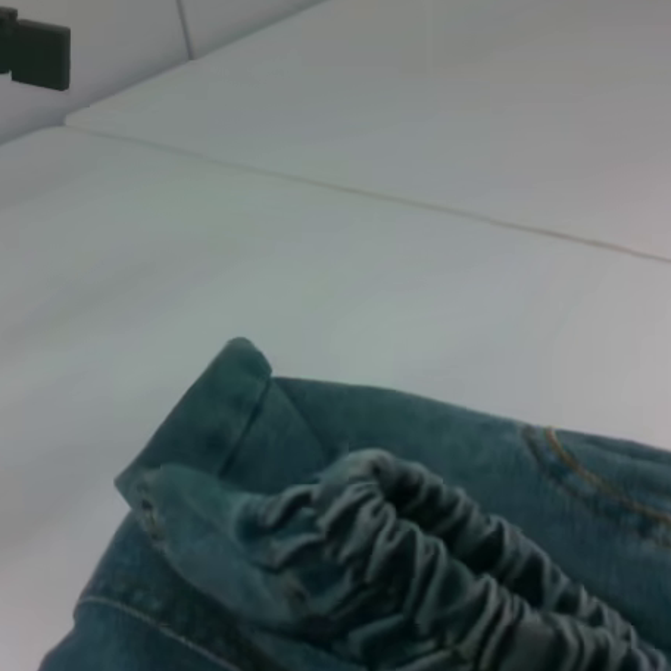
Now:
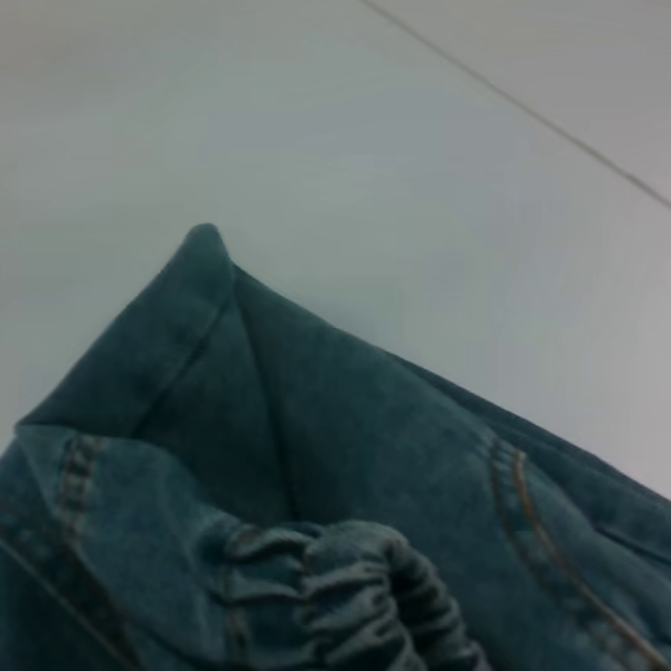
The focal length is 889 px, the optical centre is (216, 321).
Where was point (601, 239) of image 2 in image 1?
[584, 293]
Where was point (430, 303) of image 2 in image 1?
[452, 374]
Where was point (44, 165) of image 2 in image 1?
[94, 361]
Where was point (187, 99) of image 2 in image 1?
[202, 287]
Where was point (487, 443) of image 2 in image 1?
[520, 426]
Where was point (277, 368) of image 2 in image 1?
[326, 430]
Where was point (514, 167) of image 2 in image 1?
[492, 263]
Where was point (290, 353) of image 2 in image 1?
[334, 415]
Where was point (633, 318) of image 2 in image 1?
[633, 341]
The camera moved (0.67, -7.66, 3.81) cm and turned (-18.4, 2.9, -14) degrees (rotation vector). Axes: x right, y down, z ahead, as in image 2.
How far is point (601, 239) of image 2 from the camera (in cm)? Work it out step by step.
Same point in image 1: (584, 293)
Lens distortion: small
Without the rotation = (584, 293) rotated by (18.4, -2.9, 14) degrees = (579, 91)
Parallax in y = 91 - 239 = -148 px
Pixels from centre = 91 - 321 = -230 px
Depth = (focal length * move down - pixels from centre * move ahead) / parallax = (889 * (-7.66) - (-230) * 3.81) / (-148) = (-6809.74 - (-876.3)) / (-148) = -5933.44 / (-148) = 40.1 cm
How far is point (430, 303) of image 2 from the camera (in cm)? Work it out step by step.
Same point in image 1: (452, 374)
Lens distortion: small
Without the rotation = (452, 374) rotated by (18.4, -2.9, 14) degrees = (425, 139)
Parallax in y = 139 - 303 = -164 px
Pixels from centre = 139 - 321 = -182 px
Depth = (focal length * move down - pixels from centre * move ahead) / parallax = (889 * (-7.66) - (-182) * 3.81) / (-164) = (-6809.74 - (-693.42)) / (-164) = -6116.32 / (-164) = 37.3 cm
